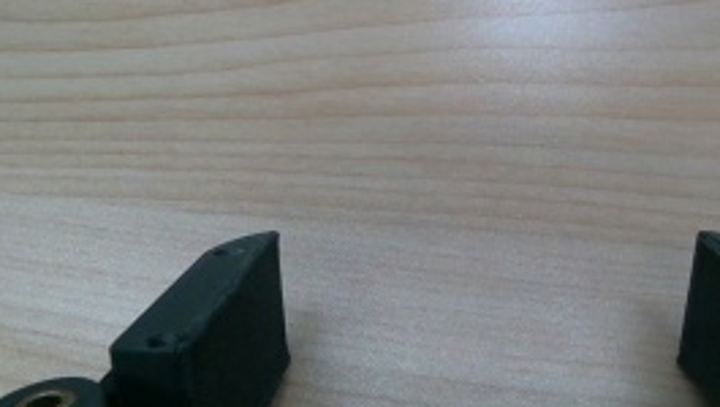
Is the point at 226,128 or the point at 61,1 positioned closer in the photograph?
the point at 226,128

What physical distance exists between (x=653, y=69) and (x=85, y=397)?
130mm

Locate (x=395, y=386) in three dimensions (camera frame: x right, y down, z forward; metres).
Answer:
(0.006, 0.032, 0.101)

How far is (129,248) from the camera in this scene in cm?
12.2

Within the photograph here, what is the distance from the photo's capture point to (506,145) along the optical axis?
0.413ft

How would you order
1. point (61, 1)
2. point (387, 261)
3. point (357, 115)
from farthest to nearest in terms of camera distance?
1. point (61, 1)
2. point (357, 115)
3. point (387, 261)

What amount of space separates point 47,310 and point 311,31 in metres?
0.085

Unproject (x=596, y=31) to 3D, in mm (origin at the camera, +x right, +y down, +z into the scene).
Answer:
(58, -43, 142)

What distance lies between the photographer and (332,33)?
0.150m

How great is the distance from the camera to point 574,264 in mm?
109

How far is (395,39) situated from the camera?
0.482ft

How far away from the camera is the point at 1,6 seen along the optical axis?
166 millimetres

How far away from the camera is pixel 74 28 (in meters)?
0.160

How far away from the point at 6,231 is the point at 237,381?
78mm

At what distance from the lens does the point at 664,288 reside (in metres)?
0.104

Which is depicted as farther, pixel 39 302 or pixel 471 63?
pixel 471 63

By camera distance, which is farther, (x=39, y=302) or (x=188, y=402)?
(x=39, y=302)

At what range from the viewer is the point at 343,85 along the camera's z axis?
0.140m

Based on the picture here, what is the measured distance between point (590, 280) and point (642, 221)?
0.018 metres

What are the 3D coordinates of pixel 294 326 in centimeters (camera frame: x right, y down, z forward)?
(-1.2, 2.3, 10.9)

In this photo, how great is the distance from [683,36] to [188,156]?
119 mm

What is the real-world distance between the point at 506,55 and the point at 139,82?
8.7cm

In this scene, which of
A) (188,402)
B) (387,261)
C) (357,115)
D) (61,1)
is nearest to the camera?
(188,402)
